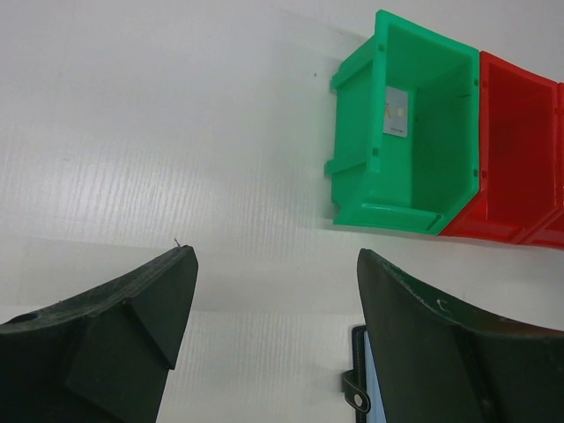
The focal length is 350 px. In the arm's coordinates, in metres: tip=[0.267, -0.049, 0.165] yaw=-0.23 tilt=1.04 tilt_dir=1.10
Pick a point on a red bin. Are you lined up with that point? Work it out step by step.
Red bin: pixel (517, 197)
Spot straight below the gripper: (211, 251)
Gap right in the image: about 0.338 m
Gap up in the image: about 0.063 m
Image right, in the arm's axes = (cos(yaw), sin(yaw)) = (cos(-0.23), sin(-0.23)) = (0.974, -0.228)
Image up, in the arm's axes = (-sin(yaw), cos(yaw)) = (0.228, 0.974)
Move = gap right * image right + gap up * image up = 0.338 * (0.974, -0.228) + 0.063 * (0.228, 0.974) = (0.344, -0.016) m
Target = tip + move = (0.267, -0.049) + (0.344, -0.016) = (0.611, -0.065) m
Length of the move = sqrt(0.344^2 + (-0.016)^2) = 0.344 m
Lined up (within 0.02 m)? 0.344 >= 0.02, so no
